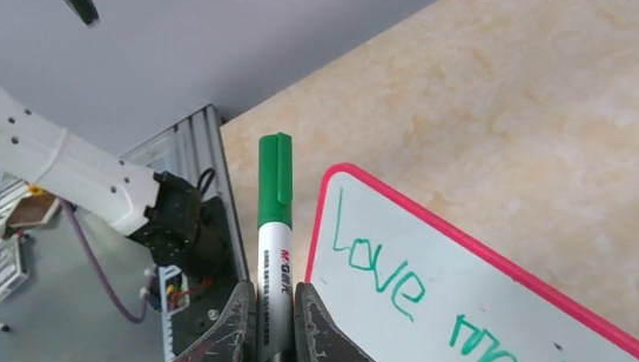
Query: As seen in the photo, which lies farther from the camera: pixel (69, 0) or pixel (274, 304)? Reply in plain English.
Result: Pixel (69, 0) is deeper.
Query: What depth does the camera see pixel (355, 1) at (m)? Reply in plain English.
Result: Estimated at 0.806 m.
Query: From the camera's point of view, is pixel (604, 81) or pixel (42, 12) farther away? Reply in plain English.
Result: I'd go with pixel (42, 12).
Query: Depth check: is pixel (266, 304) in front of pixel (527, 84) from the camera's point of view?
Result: Yep.
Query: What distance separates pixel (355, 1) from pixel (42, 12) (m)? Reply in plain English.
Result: Around 0.447 m, point to point.
